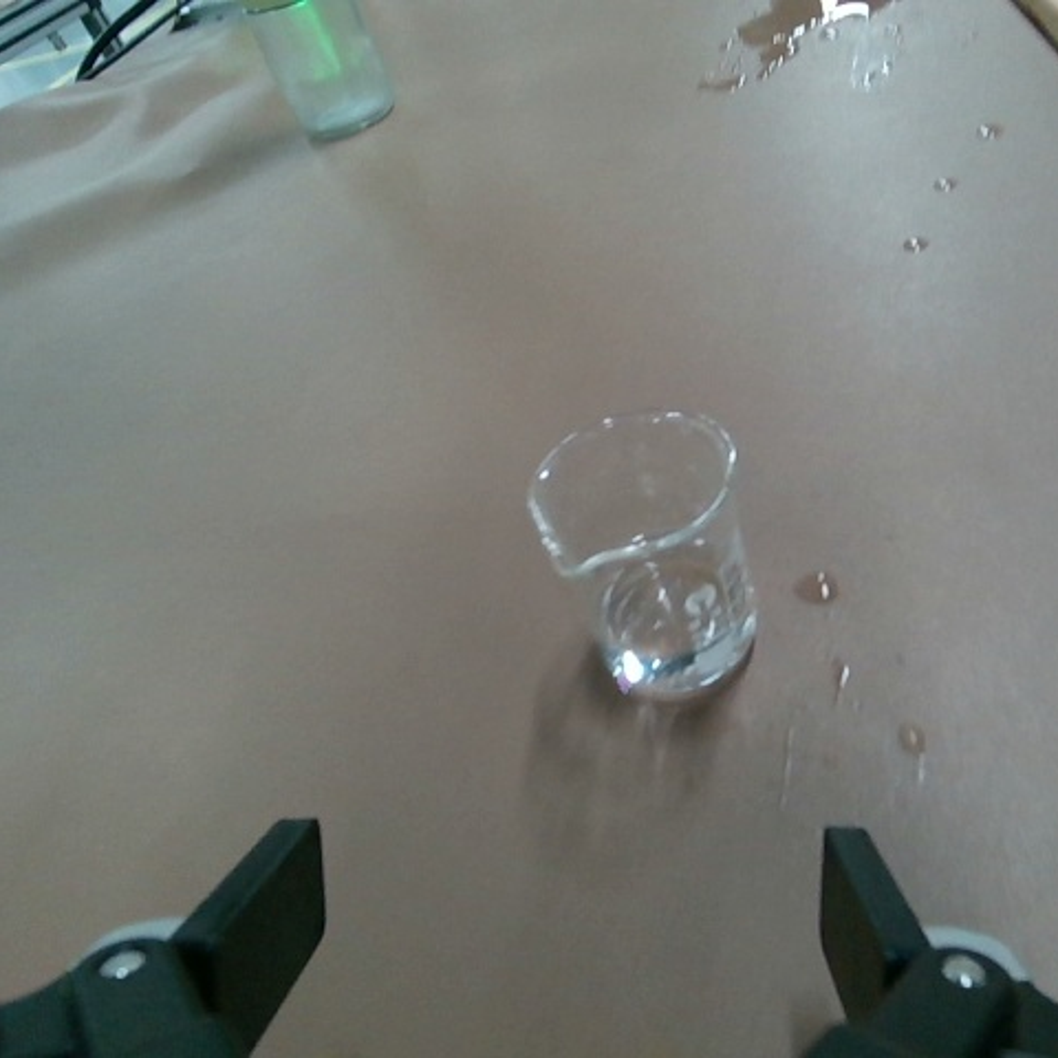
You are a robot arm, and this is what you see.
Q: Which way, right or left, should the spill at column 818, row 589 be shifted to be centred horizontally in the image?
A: left
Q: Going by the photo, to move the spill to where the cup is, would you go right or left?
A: left
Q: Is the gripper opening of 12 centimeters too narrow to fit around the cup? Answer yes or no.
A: no
